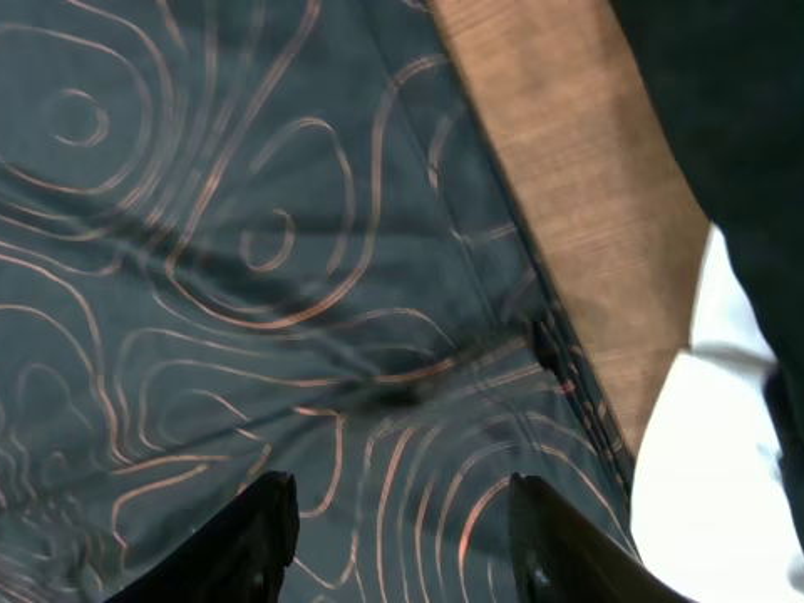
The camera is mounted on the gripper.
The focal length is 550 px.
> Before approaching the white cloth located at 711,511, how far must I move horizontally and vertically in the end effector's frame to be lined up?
To line the gripper up with the white cloth located at 711,511 in its own frame, it should move 0.091 m to the right and 0.052 m down.
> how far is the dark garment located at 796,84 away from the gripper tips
Estimated at 0.125 m.
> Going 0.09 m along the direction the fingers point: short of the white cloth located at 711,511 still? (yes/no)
no
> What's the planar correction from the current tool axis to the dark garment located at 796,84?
Shift 0.089 m to the right and 0.065 m up.
